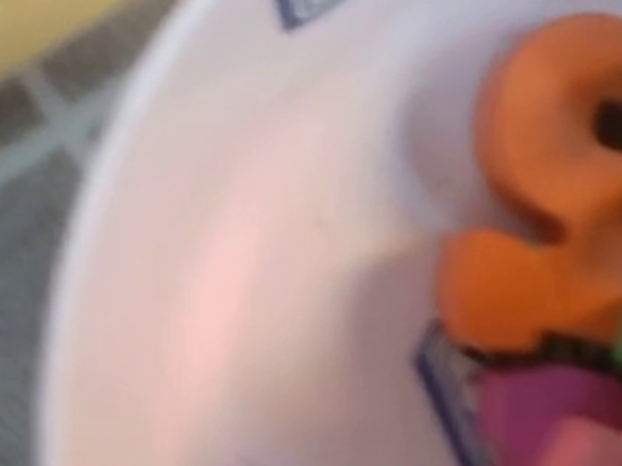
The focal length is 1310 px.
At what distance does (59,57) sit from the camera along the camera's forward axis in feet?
0.480

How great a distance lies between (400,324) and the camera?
0.145 m

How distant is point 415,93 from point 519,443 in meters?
0.039

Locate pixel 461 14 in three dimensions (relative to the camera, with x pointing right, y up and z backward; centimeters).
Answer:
(1.6, 2.4, -13.9)

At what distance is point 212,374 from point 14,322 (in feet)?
0.074

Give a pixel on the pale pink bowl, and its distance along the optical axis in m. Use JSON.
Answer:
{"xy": [139, 311], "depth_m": 0.121}

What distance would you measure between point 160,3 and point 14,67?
0.057ft

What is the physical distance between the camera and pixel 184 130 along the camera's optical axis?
0.379 ft

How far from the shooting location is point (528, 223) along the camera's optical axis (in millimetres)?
144

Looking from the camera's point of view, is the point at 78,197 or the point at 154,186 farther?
the point at 78,197

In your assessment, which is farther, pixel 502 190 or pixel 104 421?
pixel 502 190

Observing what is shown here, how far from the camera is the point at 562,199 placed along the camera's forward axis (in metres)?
0.136

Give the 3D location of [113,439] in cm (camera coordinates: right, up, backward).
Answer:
(-1.7, -1.8, -11.6)

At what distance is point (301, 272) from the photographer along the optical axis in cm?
14.4

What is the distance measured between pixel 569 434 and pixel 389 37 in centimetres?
4.5

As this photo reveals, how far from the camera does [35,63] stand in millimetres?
146

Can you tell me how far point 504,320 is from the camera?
0.136 m
